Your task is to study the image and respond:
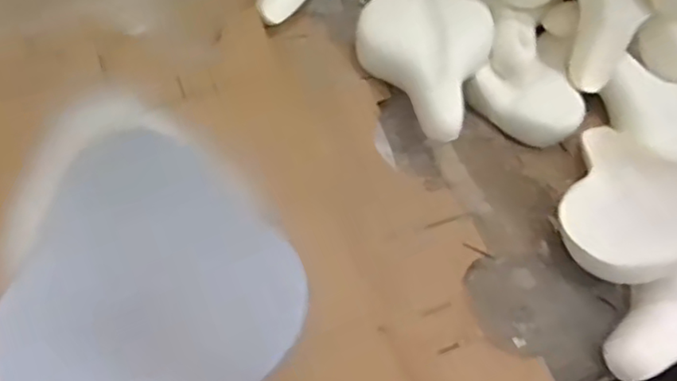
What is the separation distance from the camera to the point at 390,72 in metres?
0.889

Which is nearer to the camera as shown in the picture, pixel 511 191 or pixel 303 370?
pixel 303 370

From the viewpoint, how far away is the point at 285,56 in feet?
2.839

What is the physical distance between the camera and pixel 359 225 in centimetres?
76.7

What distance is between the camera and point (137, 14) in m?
0.842

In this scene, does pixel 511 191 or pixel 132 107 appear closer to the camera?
pixel 132 107

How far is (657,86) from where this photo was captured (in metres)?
0.992

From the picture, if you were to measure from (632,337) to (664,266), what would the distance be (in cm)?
9.6

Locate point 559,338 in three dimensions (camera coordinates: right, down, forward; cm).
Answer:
(25.8, 17.4, 78.3)

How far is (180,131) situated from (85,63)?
17.2 centimetres

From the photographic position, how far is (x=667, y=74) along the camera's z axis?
3.260ft

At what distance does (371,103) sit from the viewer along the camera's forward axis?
0.888 metres

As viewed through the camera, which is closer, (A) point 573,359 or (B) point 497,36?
(A) point 573,359

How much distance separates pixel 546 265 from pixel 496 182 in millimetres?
133

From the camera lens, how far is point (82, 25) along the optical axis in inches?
32.34

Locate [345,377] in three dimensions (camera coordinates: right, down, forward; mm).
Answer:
(5, 208, 703)

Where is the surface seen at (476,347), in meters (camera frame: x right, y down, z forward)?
(0.156, 0.179, 0.748)

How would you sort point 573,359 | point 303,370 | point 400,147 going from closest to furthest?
point 303,370 < point 573,359 < point 400,147

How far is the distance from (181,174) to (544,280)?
0.492 m

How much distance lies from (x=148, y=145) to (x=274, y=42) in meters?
0.237

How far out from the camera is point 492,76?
3.029 ft

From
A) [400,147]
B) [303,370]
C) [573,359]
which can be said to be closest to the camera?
[303,370]

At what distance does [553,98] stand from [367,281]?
0.415 m
